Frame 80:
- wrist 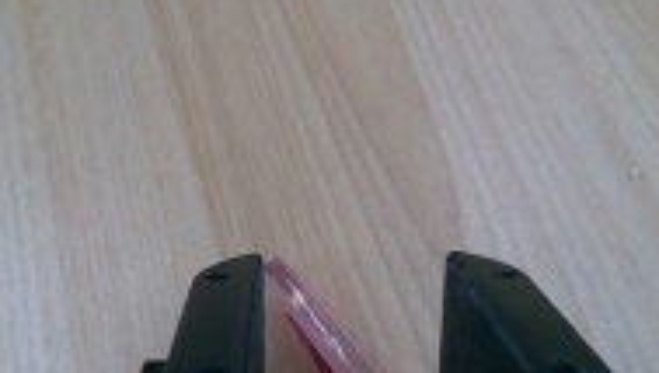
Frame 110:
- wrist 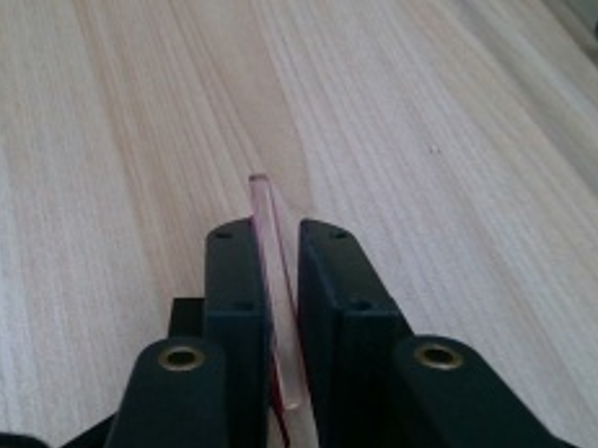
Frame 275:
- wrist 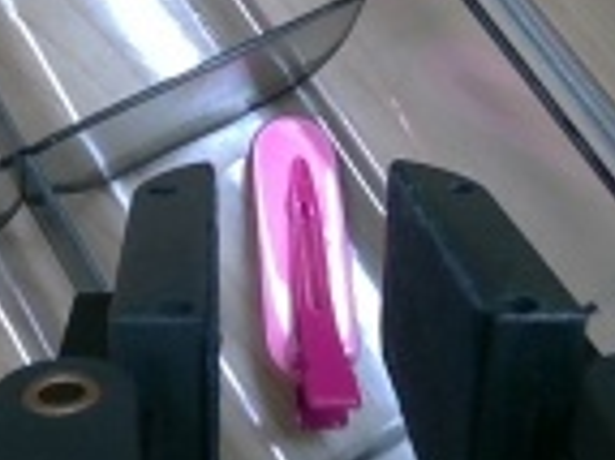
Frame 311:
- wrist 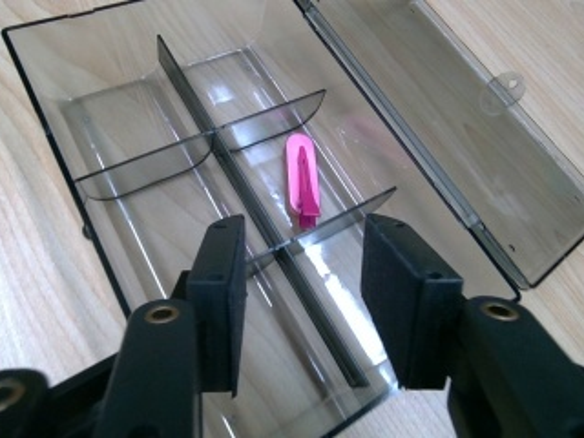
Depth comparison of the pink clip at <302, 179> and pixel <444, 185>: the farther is the pink clip at <302, 179>.
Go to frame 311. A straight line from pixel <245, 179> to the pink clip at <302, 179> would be 27 mm long.
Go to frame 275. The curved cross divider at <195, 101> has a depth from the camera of 144 mm.
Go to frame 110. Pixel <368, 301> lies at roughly 77 mm from the camera.
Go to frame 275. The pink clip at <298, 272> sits 148 mm from the camera.
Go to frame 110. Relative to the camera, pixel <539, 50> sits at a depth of 173 mm.
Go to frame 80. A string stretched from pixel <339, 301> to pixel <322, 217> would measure 17 mm.
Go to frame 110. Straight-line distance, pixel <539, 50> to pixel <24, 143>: 147 mm.
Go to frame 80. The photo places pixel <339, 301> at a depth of 128 mm.
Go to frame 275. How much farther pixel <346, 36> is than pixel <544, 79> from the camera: 31 mm.
